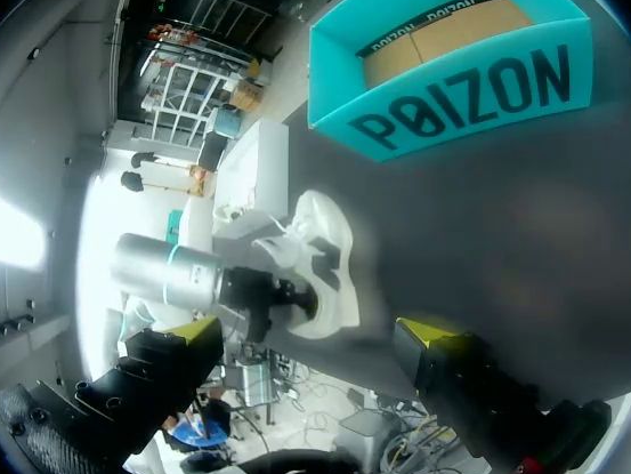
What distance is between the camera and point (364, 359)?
0.390m

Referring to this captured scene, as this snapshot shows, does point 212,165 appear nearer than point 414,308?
No

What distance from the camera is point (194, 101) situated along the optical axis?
3.371m

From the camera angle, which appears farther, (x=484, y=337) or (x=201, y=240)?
(x=201, y=240)

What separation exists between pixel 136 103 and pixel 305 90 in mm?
4182

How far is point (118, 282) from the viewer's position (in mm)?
276

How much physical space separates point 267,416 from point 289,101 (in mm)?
3284

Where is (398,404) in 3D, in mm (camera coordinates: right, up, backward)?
(375, -750, -841)

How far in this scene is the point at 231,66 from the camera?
101.29 inches

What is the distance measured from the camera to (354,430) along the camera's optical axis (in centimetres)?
86.2

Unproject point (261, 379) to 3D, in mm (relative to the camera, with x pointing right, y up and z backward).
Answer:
(-471, -1274, -1844)

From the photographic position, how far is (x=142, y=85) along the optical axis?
3.348 metres

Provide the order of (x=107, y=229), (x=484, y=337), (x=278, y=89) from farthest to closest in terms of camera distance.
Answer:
1. (x=107, y=229)
2. (x=278, y=89)
3. (x=484, y=337)

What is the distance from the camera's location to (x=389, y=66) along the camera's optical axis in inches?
15.03

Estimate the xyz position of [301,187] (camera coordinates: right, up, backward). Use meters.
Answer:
(-0.034, 0.122, -0.593)

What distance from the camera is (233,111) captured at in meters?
3.474

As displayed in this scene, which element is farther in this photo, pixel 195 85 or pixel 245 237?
pixel 195 85

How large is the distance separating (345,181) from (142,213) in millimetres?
4513

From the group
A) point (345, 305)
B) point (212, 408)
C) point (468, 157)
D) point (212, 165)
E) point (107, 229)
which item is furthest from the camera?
point (107, 229)

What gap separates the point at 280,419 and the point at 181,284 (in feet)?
7.600

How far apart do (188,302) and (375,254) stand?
1.017 feet

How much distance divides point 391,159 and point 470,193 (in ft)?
0.515

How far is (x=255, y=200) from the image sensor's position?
0.568 m
